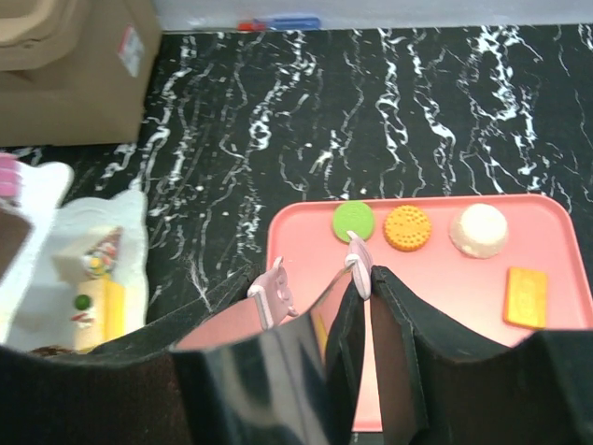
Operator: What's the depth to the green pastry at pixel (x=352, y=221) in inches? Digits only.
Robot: 16.4
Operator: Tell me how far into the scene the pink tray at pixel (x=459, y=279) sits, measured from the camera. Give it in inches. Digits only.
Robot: 15.1
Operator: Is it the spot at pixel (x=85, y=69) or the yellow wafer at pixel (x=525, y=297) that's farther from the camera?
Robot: spot at pixel (x=85, y=69)
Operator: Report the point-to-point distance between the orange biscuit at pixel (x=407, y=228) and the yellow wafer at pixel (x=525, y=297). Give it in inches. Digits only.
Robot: 5.0
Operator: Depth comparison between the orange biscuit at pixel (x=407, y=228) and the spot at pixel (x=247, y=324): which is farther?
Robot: orange biscuit at pixel (x=407, y=228)
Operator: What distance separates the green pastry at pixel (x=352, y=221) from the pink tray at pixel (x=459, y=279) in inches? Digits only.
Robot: 4.8
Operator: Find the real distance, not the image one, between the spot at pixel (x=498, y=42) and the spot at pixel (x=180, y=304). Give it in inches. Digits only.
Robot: 19.9
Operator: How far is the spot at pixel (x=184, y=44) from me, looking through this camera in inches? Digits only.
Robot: 23.3
